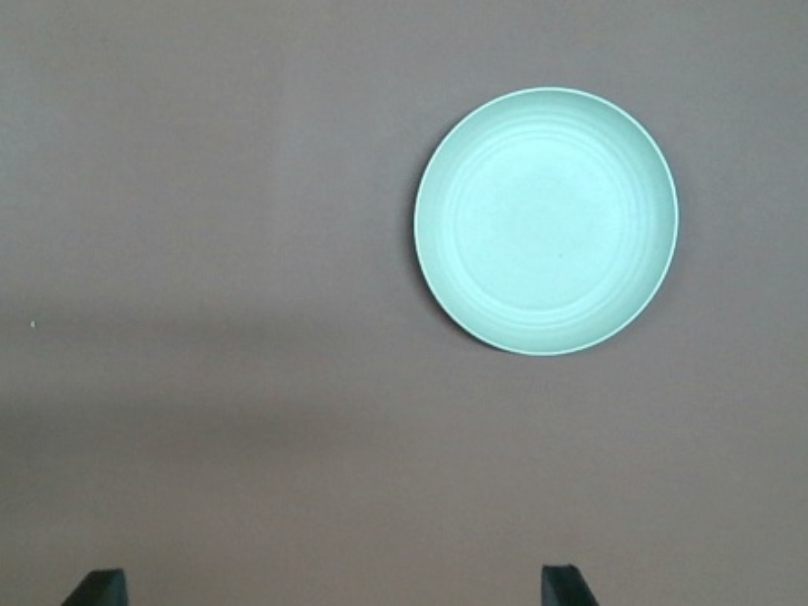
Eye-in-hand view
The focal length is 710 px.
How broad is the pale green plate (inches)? 8.8
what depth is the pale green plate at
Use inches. 23.7
